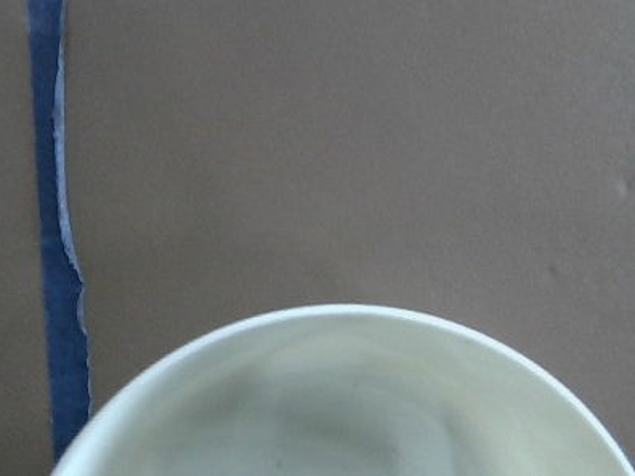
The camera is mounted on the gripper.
The distance between the lens and pixel <581, 387> is 0.190 m.
The estimated depth of pixel <218, 300> from the camera is 0.183 m.
In the real scene, pixel <206, 286> and pixel <218, 300> are separated by 0.005 m, point to point.
From where the picture was taken, pixel <206, 286> is about 0.183 m away.
The z-distance from the camera to pixel <448, 391> is 0.171 m.
